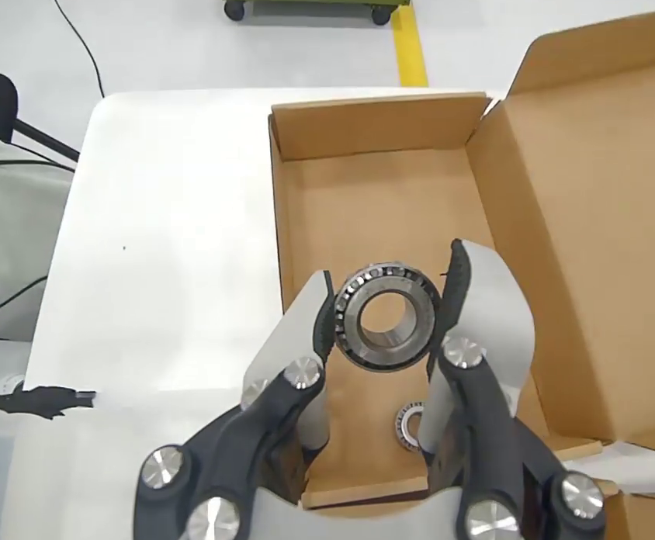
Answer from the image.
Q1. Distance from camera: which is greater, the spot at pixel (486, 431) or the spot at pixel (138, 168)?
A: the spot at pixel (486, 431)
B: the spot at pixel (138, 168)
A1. B

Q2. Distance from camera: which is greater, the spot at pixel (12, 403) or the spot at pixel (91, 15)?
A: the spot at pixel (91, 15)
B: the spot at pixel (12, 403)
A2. A

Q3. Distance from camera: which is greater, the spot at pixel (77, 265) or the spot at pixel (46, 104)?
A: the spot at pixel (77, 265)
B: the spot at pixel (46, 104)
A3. B

